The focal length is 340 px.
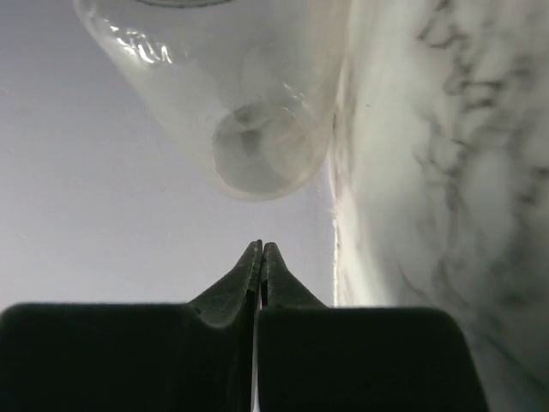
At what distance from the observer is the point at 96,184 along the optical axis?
0.708ft

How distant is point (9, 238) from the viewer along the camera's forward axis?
0.239 metres

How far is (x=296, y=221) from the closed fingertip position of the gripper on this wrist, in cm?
11.4

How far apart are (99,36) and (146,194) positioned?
3.93 inches

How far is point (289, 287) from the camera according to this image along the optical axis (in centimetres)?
9.4

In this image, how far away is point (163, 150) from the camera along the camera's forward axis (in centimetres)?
20.4

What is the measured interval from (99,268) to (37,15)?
0.613 ft

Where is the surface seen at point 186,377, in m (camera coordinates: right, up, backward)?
(-0.010, -0.018, -0.036)

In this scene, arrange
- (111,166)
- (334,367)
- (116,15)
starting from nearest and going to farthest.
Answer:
(334,367) → (116,15) → (111,166)

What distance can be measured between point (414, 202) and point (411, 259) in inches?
0.70

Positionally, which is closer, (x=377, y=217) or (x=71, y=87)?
(x=377, y=217)

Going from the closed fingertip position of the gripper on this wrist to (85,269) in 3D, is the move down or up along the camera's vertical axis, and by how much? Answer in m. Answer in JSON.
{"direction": "down", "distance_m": 0.031}

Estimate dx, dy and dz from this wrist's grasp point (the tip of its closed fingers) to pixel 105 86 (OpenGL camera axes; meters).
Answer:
(-0.083, 0.083, -0.024)

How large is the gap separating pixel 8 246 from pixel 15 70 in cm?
14.3

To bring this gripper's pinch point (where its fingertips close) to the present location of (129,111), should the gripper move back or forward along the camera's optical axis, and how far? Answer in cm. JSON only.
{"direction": "forward", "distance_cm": 3.5}

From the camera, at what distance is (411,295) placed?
0.094 metres

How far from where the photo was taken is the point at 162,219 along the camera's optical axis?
24.3cm

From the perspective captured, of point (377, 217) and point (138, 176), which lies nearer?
point (377, 217)

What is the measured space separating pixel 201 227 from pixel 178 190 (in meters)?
0.038

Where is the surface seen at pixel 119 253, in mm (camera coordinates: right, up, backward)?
(-124, -35, -263)

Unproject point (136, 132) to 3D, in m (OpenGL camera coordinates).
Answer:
(-0.081, 0.044, -0.193)

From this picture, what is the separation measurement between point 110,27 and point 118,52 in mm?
12

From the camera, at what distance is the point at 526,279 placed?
0.046 meters

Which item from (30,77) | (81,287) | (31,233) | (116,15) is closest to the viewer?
(116,15)

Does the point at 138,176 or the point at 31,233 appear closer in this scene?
the point at 138,176

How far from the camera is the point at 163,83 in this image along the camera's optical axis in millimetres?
166

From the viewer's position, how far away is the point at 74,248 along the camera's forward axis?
254 mm
